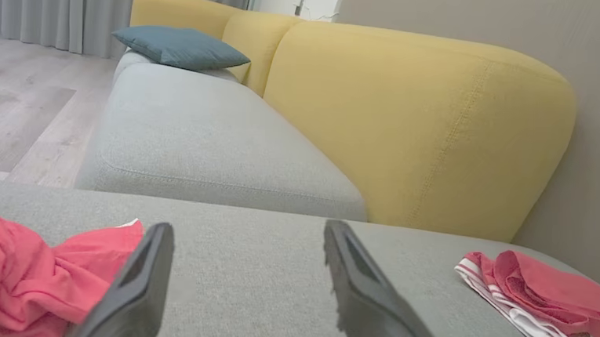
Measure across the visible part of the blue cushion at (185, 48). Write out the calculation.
True size: about 61.4 cm
Edges: (117, 38), (247, 57)
Size in the image = sqrt((247 - 117)^2 + (57 - 38)^2) = 131 px
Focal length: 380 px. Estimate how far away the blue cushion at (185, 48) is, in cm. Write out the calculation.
Distance from the camera = focal length * true size / size in the image = 380 * 61.4 / 131 = 178.1 cm
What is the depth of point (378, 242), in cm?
50.4
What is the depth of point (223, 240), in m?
0.410
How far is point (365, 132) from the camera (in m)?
0.902
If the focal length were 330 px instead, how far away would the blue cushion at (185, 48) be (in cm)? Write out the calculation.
Distance from the camera = focal length * true size / size in the image = 330 * 61.4 / 131 = 154.7 cm
